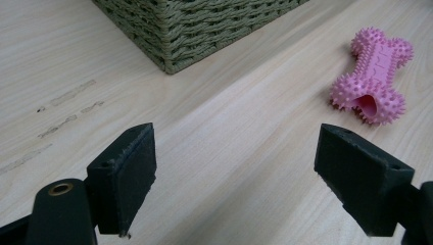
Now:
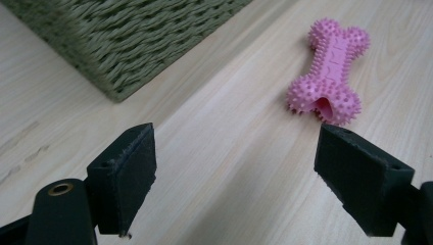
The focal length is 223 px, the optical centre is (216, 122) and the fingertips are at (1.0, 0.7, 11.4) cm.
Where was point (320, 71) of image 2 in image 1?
[366, 71]
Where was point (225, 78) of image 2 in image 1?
[270, 68]
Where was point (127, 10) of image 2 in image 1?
out of view
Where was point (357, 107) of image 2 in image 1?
[402, 108]
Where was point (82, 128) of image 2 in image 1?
[135, 91]
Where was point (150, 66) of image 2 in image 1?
[204, 46]
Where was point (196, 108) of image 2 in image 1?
[242, 91]
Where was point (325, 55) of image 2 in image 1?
[371, 58]
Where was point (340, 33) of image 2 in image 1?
[385, 41]
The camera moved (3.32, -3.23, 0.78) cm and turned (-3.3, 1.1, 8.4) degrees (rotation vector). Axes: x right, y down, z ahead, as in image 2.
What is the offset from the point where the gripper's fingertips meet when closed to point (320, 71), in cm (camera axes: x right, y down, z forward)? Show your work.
Match in image 1: (366, 71)
Lens distortion: small
Without the rotation = (366, 71) rotated by (3.3, -1.1, -8.4) degrees = (352, 37)
Shift in y = 37 - 71 = -34 px
Pixels from centre = 37 - 122 = -85 px
Depth = (focal length * move down - pixels from centre * move ahead) / shift = (223 * (-3.23) - (-85) * 0.78) / (-34) = (-720.29 - (-66.3)) / (-34) = -653.99 / (-34) = 19.2 cm
Right of the camera = (x - centre x) * depth / focal length = (320 - 216) * 19.2 / 223 = 9.0 cm
Down from the camera = (y - centre y) * depth / focal length = (71 - 122) * 19.2 / 223 = -4.4 cm
Offset = (right, down, depth) - fingertips = (9.0, -4.4, 19.2) - (1.0, 0.7, 11.4) = (8.0, -5.1, 7.8) cm
Would the fingertips close on that exact spot? no
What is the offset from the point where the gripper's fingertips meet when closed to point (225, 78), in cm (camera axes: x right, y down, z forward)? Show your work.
Match in image 1: (270, 68)
Lens distortion: small
Without the rotation = (270, 68) rotated by (3.3, -1.1, -8.4) degrees = (257, 47)
Shift in x = 257 - 225 = 32 px
Pixels from centre = 257 - 216 = 41 px
Depth = (focal length * move right - pixels from centre * move ahead) / shift = (223 * 3.32 - 41 * 0.78) / 32 = (740.36 - 31.98) / 32 = 708.38 / 32 = 22.1 cm
Right of the camera = (x - centre x) * depth / focal length = (225 - 216) * 22.1 / 223 = 0.9 cm
Down from the camera = (y - centre y) * depth / focal length = (78 - 122) * 22.1 / 223 = -4.4 cm
Offset = (right, down, depth) - fingertips = (0.9, -4.4, 22.1) - (1.0, 0.7, 11.4) = (-0.1, -5.1, 10.7) cm
Would the fingertips close on that exact spot? no
